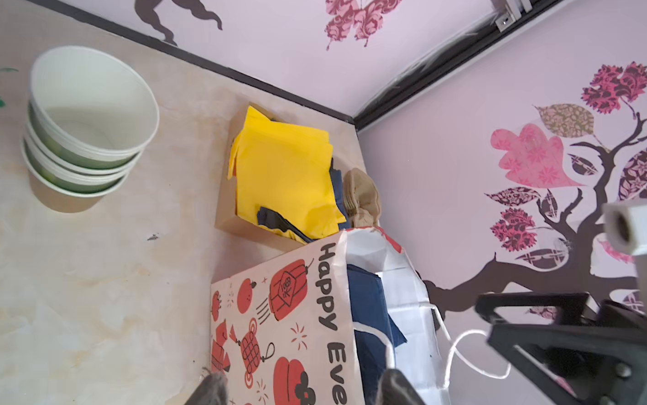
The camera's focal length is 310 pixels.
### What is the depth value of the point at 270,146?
About 21.7 in

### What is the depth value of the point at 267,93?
About 25.8 in

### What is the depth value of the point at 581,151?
About 24.7 in

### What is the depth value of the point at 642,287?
About 8.7 in

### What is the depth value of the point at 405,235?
About 33.2 in

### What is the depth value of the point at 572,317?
About 10.0 in

